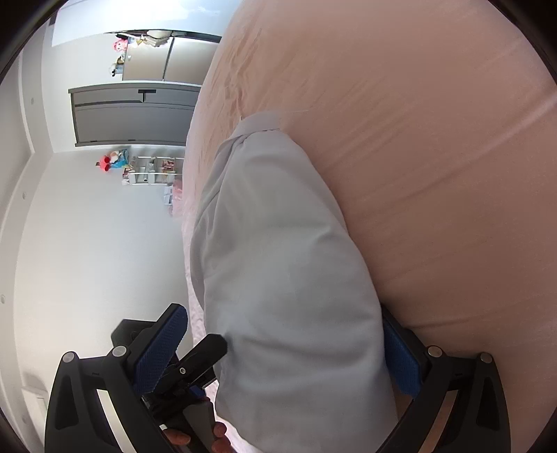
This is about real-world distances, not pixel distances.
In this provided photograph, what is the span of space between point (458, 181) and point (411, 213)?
29mm

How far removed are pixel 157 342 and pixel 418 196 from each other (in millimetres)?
139

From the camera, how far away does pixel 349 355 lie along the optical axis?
88 mm

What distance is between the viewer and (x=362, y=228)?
11.6 cm

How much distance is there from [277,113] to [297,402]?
0.239m

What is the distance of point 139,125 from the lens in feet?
6.354

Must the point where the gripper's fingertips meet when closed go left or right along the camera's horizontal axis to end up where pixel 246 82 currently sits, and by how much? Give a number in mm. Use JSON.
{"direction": "left", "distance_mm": 56}

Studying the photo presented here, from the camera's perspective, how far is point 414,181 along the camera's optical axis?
0.087m

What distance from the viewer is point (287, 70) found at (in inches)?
6.96

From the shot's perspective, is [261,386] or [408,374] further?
[261,386]

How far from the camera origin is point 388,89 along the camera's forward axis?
8.9 centimetres

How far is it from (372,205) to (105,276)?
2.255 m

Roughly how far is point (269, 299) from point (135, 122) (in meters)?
2.891

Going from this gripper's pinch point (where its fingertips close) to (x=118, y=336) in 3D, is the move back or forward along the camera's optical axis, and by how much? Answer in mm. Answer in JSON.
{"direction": "forward", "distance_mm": 33}

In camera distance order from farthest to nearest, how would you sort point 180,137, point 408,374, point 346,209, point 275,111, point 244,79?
point 180,137
point 244,79
point 275,111
point 346,209
point 408,374

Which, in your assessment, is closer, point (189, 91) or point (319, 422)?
point (319, 422)

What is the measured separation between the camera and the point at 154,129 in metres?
2.081

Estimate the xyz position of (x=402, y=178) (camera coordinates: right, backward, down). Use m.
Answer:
(0.062, -0.092, -0.033)

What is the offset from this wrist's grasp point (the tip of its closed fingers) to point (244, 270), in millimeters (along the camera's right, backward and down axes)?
(-23, -4, -20)

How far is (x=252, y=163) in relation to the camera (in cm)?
13.2

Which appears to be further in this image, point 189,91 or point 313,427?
point 189,91

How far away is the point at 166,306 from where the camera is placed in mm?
1742

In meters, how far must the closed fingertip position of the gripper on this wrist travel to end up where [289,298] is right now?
0.026

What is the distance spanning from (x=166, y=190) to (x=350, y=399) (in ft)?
8.126

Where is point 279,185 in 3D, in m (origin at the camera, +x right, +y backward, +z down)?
(0.000, -0.120, -0.033)

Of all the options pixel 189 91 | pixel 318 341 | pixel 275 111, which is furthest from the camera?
pixel 189 91

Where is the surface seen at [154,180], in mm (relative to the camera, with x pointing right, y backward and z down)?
(-1421, -2085, -725)
